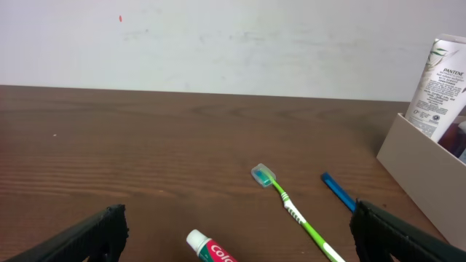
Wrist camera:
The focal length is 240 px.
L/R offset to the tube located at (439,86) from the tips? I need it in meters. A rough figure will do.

0.28 meters to the right

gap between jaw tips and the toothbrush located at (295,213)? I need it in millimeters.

227 millimeters

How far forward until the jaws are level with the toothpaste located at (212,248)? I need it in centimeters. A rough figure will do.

9 centimeters

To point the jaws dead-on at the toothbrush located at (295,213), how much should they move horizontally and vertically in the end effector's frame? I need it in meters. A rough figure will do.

0.08 meters to the right, 0.15 meters down

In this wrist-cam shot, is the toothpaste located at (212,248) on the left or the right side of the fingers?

left

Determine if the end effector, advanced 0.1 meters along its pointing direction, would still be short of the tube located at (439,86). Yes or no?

yes

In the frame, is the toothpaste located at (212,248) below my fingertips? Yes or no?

yes

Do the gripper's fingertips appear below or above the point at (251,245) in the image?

above

